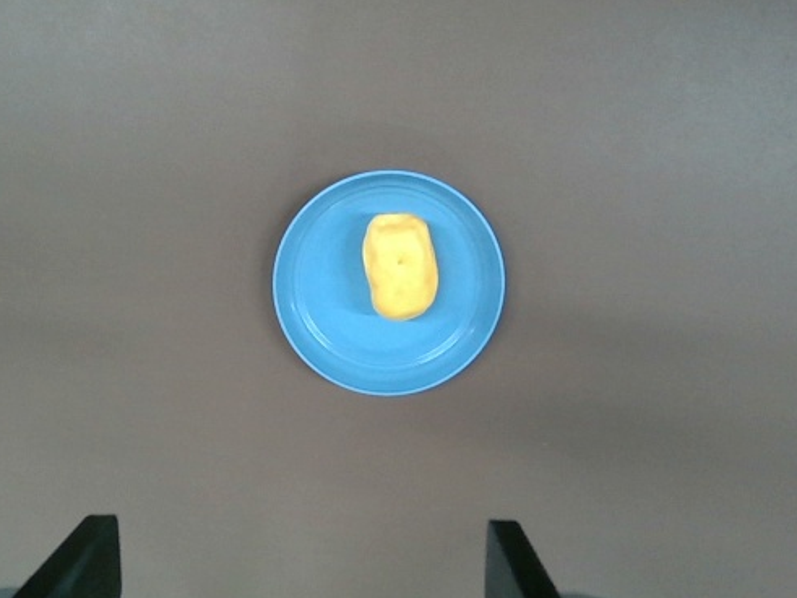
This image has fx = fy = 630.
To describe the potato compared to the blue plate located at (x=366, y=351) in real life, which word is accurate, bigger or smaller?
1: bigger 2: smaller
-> 2: smaller
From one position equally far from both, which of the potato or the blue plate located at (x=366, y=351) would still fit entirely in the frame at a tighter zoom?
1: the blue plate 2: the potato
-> 2: the potato
